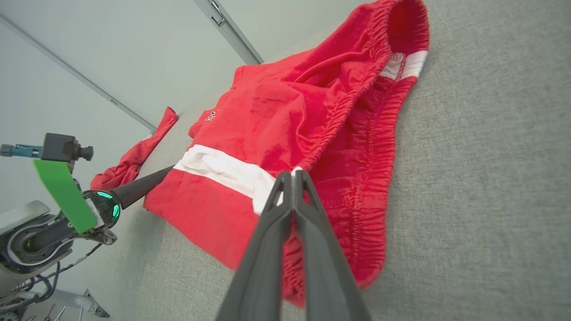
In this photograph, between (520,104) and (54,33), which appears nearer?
(520,104)

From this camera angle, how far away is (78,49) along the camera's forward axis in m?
0.931

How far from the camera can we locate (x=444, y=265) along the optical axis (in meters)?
0.097

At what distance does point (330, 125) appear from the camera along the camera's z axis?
0.471 ft

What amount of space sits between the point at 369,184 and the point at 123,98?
4.657 ft

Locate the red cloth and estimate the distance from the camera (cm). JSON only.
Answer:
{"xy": [133, 155], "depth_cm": 47.7}

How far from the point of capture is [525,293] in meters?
0.078

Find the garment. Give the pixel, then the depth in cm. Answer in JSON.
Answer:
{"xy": [276, 106], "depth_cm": 18.1}

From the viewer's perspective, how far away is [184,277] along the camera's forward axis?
0.204m

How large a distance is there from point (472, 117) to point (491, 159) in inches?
1.09

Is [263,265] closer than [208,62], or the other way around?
[263,265]

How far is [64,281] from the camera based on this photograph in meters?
0.963

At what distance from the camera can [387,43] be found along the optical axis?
0.144 metres

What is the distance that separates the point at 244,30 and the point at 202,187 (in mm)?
646

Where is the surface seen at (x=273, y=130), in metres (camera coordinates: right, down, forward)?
(-0.009, -0.022, 0.164)

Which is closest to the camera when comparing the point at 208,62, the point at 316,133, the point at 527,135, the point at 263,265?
the point at 263,265

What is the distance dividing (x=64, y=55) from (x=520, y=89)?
5.022 feet

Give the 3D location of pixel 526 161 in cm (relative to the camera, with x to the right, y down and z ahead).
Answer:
(11.0, 0.1, 9.6)

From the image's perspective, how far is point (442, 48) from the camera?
15.7 cm
